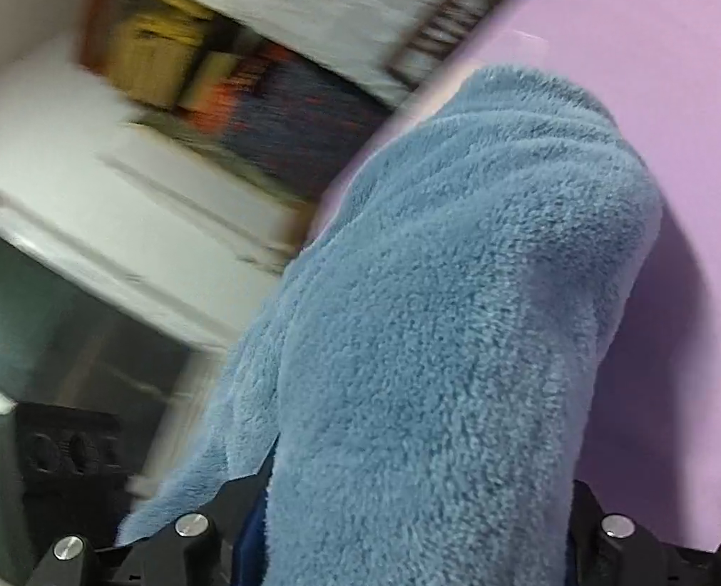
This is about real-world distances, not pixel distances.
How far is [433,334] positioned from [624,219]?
0.227 ft

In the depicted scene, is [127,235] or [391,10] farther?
[127,235]

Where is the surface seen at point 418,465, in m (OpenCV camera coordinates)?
(0.010, 0.030, 0.072)

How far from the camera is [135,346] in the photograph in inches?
56.18

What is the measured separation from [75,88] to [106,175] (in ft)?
1.81

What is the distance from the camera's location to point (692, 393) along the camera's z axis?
12.5 cm

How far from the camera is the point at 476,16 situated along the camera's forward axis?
2.877 ft

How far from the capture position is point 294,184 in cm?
182.9

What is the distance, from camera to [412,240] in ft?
0.36

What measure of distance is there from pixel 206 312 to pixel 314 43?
0.96 m

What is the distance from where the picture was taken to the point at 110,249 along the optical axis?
1.40m

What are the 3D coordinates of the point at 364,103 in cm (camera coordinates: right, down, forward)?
(0.3, -67.7, 147.3)

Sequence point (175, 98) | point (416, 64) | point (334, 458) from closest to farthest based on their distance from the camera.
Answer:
point (334, 458) < point (416, 64) < point (175, 98)

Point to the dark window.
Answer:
[3,378]

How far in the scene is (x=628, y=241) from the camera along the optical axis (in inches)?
4.22

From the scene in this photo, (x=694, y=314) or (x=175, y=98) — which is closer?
(x=694, y=314)

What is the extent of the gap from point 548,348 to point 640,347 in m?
0.11

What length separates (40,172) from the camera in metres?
1.32
